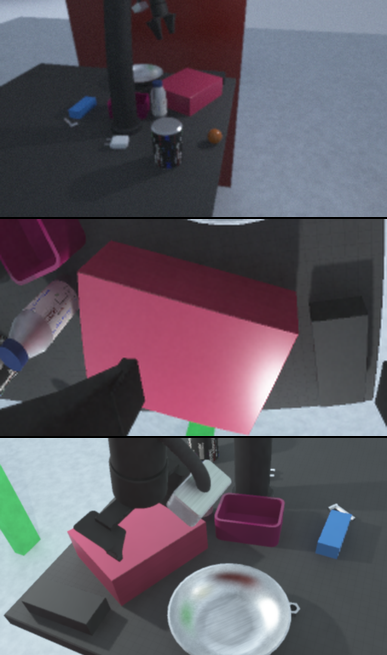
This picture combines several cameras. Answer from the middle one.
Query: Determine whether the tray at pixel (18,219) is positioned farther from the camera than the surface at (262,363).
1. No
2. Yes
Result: 2.
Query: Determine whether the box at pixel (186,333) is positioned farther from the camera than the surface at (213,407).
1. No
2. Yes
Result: 1.
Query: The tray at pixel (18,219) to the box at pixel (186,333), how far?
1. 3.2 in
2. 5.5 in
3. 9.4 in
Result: 3.
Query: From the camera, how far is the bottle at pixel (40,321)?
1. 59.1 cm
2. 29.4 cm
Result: 2.
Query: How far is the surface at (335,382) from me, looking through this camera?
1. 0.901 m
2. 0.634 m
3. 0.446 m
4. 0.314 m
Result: 4.
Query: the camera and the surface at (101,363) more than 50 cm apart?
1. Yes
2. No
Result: 2.
